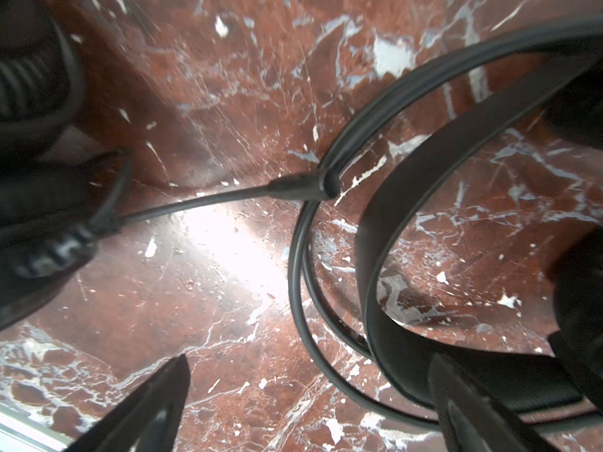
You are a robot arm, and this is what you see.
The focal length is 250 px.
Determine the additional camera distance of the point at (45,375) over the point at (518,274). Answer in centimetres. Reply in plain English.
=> Depth difference is 2.8 cm.
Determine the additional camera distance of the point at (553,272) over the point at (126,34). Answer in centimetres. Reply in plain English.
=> Depth difference is 4.0 cm.
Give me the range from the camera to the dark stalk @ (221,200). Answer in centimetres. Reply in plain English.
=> The camera is 13.2 cm from the dark stalk @ (221,200).
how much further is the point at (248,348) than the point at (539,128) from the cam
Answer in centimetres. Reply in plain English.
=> Approximately 4.9 cm.
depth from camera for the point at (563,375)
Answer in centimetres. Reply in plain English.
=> Roughly 13.3 cm.
